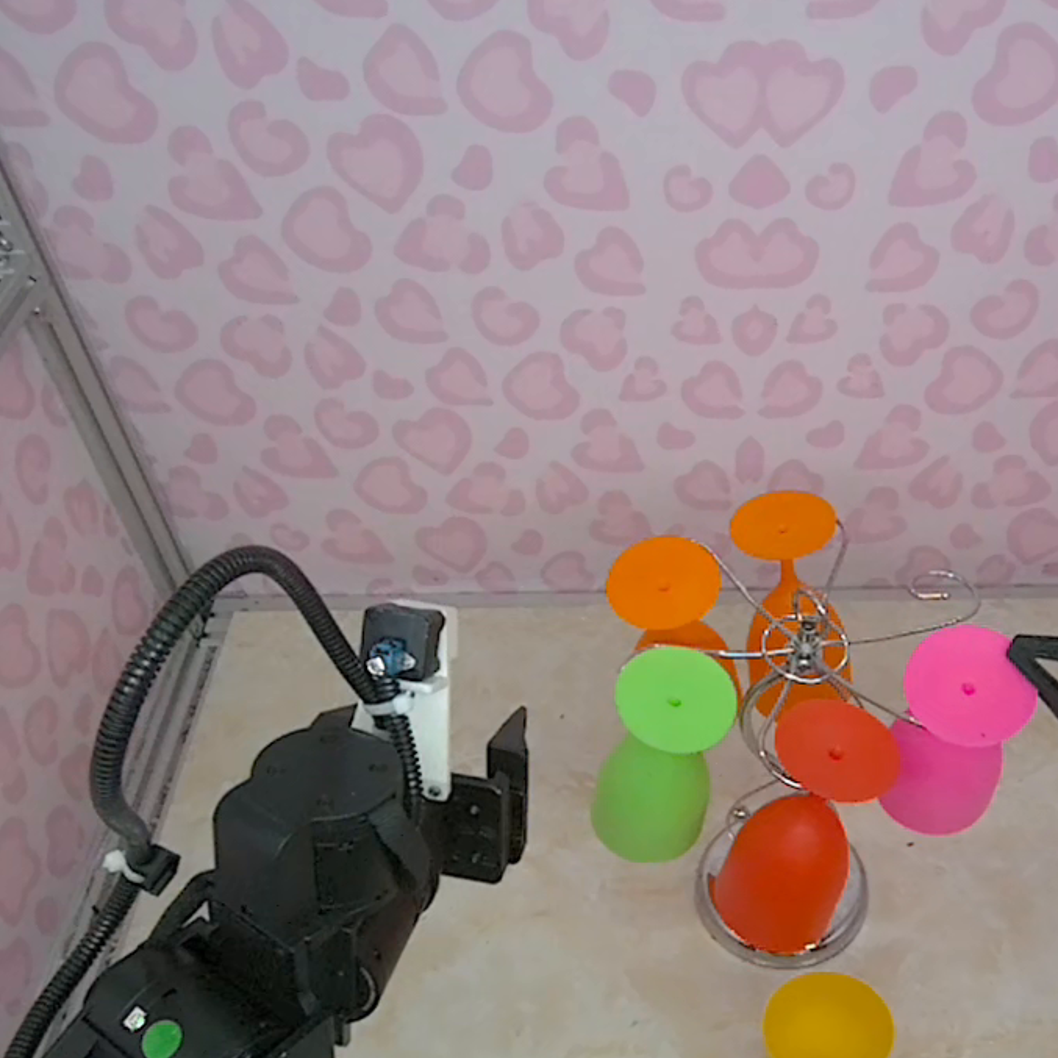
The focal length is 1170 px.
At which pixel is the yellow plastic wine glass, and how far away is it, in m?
(830, 1035), 0.768 m
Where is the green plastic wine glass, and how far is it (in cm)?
(674, 704), 71.2 cm
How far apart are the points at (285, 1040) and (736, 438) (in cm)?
79.7
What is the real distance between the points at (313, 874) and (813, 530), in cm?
47.3
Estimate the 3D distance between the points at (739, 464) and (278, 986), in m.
0.790
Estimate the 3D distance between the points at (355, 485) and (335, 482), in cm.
2.0
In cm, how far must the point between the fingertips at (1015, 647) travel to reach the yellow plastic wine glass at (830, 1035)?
28.4
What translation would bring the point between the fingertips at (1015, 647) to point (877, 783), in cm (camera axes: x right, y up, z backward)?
-8.1, -7.7, 1.1
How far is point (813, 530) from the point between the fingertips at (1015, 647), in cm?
19.5
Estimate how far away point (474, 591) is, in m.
1.260
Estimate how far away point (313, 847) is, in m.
0.437
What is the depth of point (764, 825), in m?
0.763
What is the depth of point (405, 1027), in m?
0.937
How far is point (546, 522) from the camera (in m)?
1.188
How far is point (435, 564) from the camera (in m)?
1.237
